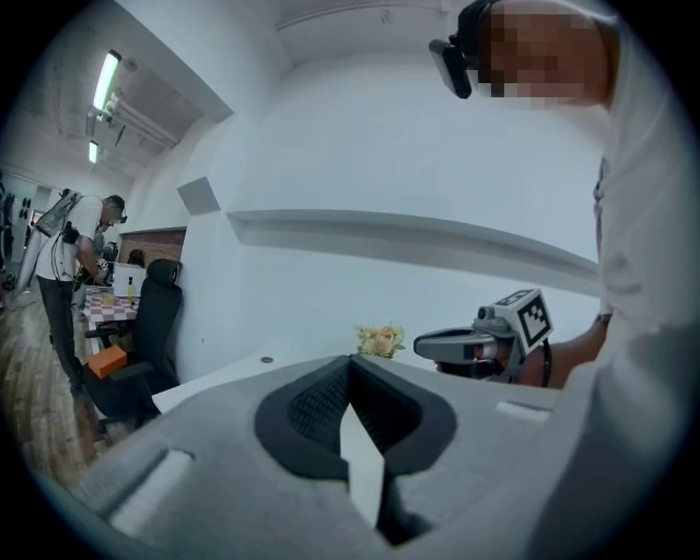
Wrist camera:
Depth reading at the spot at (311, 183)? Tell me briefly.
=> The spot at (311, 183) has a depth from the camera of 66.8 centimetres.
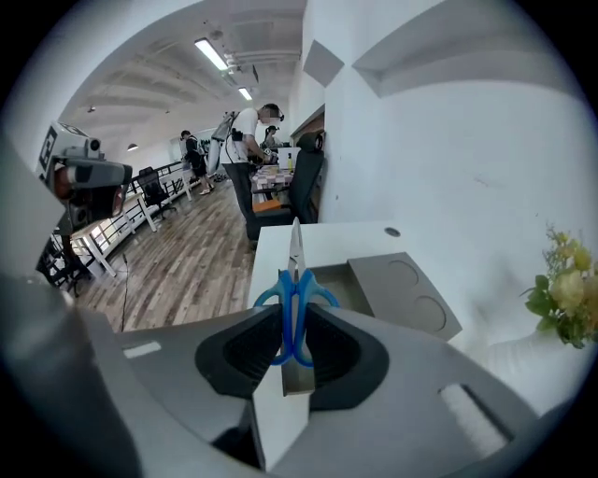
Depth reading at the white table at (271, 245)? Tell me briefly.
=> The white table at (271, 245) has a depth from the camera of 45.6 centimetres.
